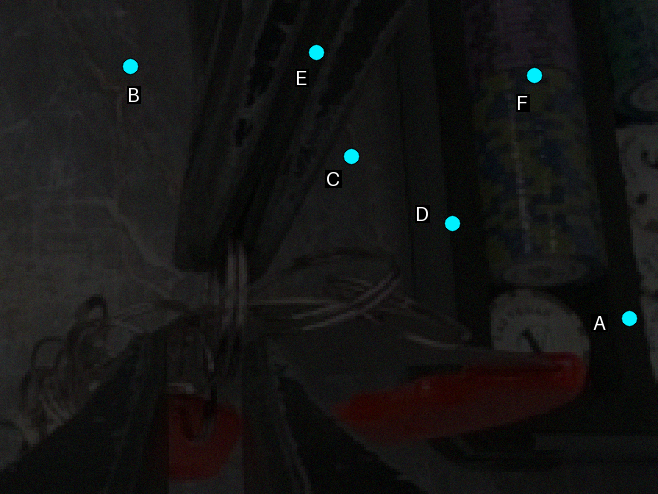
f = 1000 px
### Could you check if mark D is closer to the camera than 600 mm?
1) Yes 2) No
1) Yes

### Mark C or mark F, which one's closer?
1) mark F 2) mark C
1) mark F

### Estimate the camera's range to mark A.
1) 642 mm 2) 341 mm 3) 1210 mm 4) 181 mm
2) 341 mm

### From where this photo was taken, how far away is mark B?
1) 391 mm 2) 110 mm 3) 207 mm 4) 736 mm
1) 391 mm

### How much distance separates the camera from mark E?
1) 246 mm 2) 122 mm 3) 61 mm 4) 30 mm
2) 122 mm

